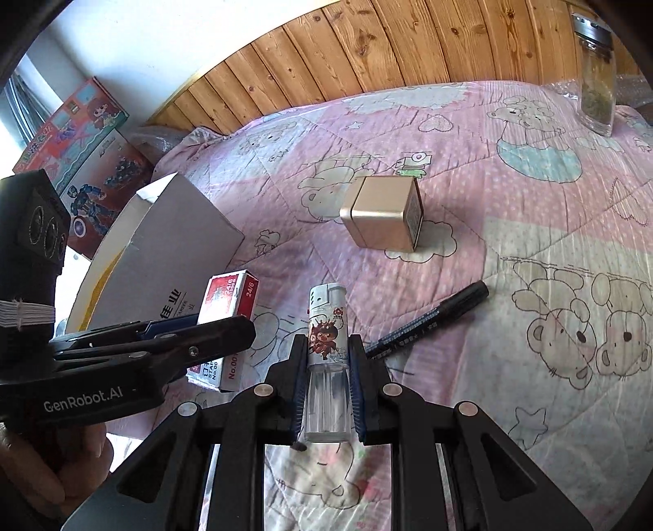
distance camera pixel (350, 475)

about 12.8 centimeters

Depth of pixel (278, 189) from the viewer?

about 33.0 centimeters

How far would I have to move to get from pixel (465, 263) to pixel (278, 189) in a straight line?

about 26.1 centimeters

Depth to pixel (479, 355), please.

about 13.4 centimeters

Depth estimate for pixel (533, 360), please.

about 11.4 centimeters

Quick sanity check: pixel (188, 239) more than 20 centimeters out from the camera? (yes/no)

yes

